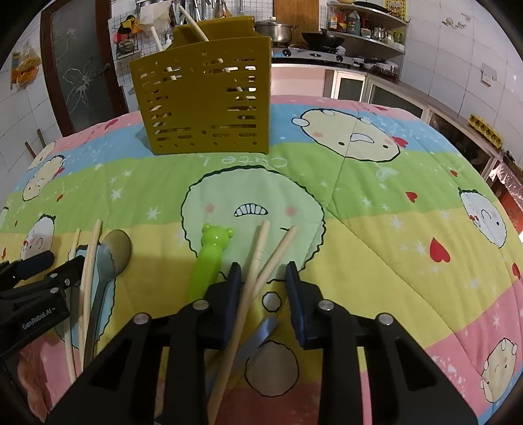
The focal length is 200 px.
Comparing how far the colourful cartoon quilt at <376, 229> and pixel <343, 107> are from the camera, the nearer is the colourful cartoon quilt at <376, 229>.
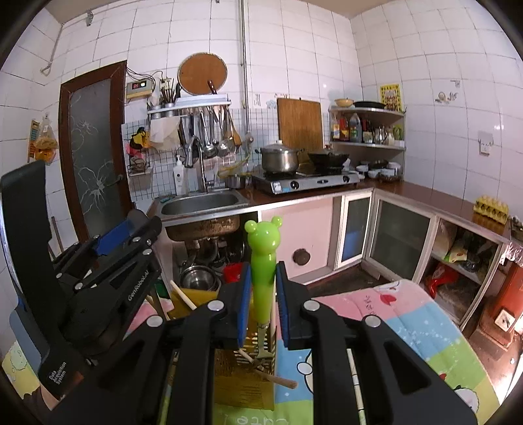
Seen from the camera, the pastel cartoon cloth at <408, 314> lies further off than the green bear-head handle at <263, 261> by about 18.2cm.
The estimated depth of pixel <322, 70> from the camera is 151.4cm.
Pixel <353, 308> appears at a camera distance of 34.2cm.
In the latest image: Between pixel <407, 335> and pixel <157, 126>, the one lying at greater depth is pixel <157, 126>.
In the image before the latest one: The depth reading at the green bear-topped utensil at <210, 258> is 12.5cm.
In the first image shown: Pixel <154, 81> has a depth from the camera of 15.7cm.
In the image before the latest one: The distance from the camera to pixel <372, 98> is 116.3cm.
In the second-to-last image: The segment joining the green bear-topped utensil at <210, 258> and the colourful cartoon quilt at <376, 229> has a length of 12.8cm.
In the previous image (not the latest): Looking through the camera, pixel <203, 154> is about 21.8cm away.
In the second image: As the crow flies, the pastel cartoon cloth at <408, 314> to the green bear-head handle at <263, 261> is 38.7cm.
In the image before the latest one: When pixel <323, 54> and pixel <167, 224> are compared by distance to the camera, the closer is pixel <167, 224>.
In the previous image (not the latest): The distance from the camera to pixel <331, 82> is 107.7cm.
